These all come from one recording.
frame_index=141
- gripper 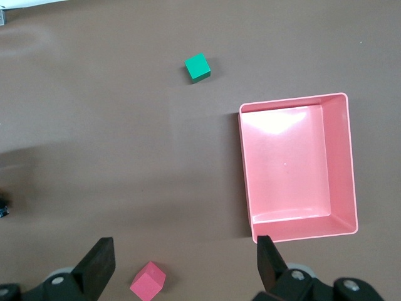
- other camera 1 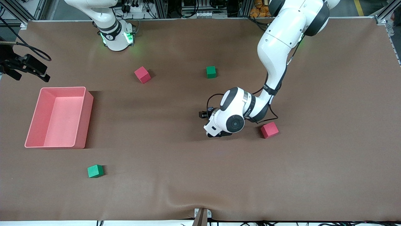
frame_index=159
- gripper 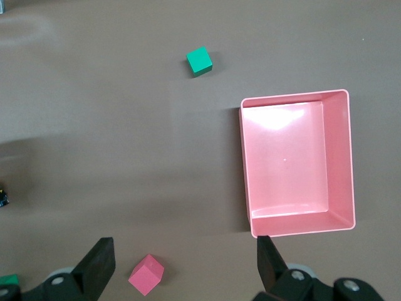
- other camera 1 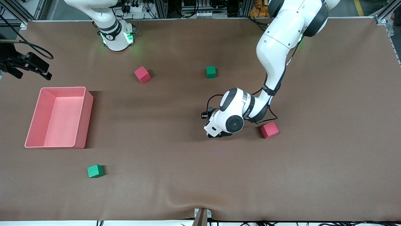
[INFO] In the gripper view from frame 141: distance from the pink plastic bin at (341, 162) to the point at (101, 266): 59.0 cm
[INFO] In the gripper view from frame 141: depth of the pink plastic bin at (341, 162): 57.4 cm
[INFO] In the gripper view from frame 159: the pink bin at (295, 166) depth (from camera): 64.1 cm
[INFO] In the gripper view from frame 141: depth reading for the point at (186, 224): 65.4 cm
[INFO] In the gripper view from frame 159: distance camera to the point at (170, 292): 67.2 cm
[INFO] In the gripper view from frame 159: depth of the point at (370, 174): 64.1 cm
